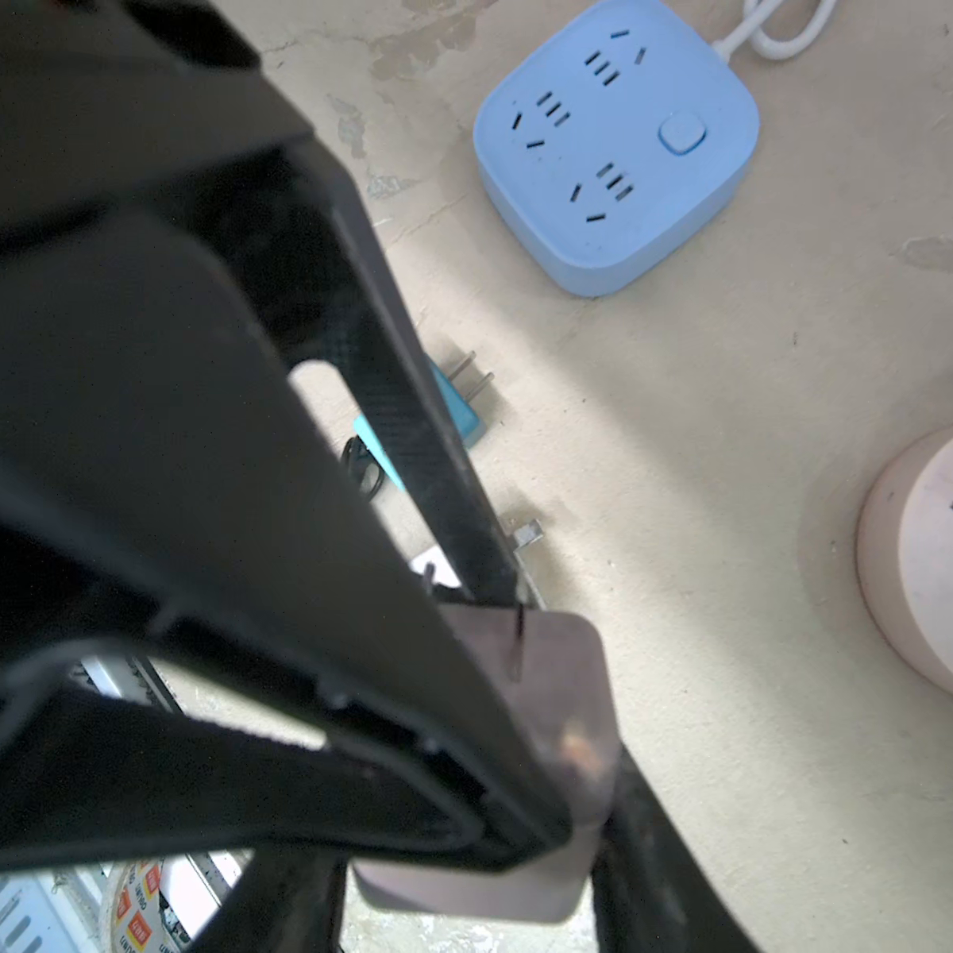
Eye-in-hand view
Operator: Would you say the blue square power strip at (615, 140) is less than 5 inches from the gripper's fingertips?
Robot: no
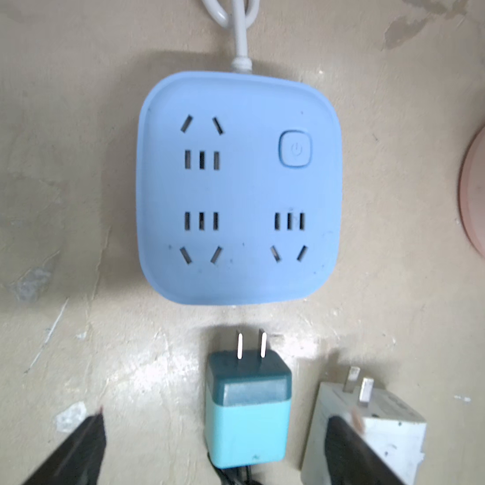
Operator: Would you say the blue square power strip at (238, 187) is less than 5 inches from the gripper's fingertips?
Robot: yes
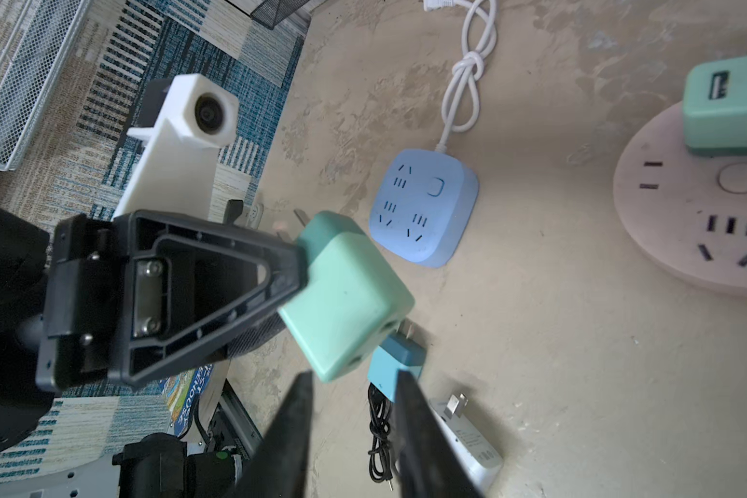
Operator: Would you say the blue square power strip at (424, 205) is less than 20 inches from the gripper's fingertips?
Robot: yes
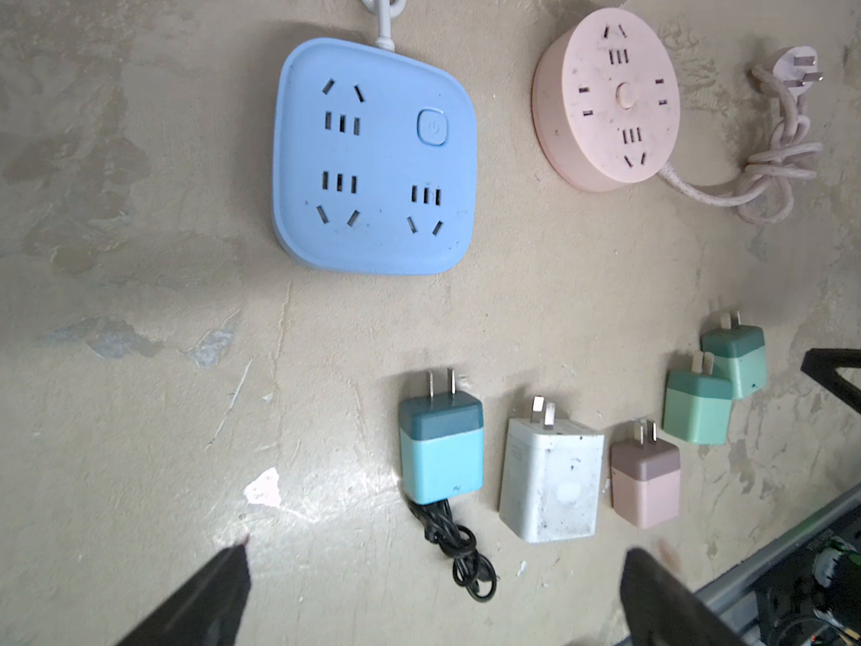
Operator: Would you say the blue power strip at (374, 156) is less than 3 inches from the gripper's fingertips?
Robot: no
